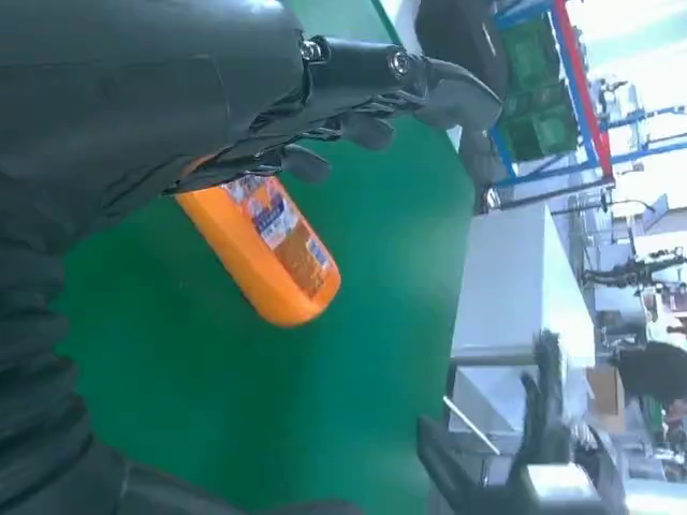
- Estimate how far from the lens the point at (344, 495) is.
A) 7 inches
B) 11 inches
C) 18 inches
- C)
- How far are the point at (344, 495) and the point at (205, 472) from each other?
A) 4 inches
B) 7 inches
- B)
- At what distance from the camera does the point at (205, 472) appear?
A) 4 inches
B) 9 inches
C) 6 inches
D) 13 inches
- D)
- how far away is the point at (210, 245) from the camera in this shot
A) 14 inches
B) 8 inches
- A)
